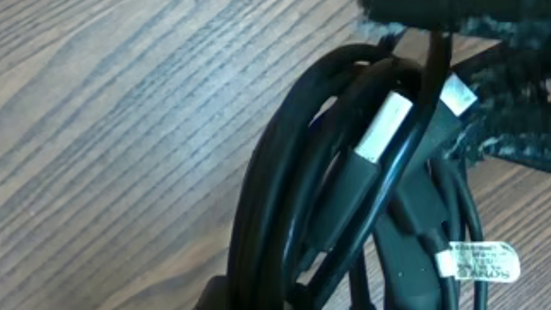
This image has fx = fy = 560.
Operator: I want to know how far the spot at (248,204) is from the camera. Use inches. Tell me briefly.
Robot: 3.8 in from the camera.
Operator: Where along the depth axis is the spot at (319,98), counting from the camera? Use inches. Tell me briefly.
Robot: Looks like 4.0 in.
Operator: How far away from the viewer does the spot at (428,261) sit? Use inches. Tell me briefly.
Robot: Roughly 5.2 in.
